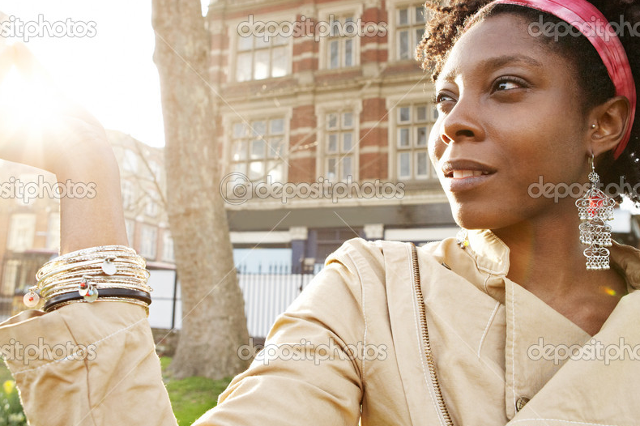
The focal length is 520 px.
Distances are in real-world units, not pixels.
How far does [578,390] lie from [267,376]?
71 centimetres

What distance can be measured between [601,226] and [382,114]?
1430 cm

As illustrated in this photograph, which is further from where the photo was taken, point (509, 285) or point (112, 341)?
point (509, 285)

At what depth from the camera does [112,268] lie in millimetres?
881

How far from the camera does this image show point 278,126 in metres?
16.6

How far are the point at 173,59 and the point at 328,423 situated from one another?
497cm

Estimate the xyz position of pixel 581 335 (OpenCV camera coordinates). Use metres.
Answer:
(0.70, 0.33, 1.42)

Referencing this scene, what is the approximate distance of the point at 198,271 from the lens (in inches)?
220

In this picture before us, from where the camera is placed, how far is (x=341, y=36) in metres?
16.1

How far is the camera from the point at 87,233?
0.90 meters

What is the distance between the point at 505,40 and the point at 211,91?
4603 mm

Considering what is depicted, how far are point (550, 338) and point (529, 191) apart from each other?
1.27 feet

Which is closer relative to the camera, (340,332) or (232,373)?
(340,332)

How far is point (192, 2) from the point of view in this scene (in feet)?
17.9

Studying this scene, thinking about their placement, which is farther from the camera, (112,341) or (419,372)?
(419,372)

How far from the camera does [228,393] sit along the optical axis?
1.15 metres

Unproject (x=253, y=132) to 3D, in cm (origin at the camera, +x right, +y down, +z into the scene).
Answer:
(-213, -257, 1640)

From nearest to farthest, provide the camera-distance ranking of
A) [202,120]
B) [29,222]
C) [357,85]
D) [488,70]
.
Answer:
[488,70] < [202,120] < [357,85] < [29,222]

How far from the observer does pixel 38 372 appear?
82cm

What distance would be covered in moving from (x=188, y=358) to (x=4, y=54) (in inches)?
195

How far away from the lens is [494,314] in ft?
4.55

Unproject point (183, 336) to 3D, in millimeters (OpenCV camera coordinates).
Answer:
(-1466, 1321, 5627)

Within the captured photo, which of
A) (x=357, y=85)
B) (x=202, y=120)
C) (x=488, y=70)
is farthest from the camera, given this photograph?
(x=357, y=85)
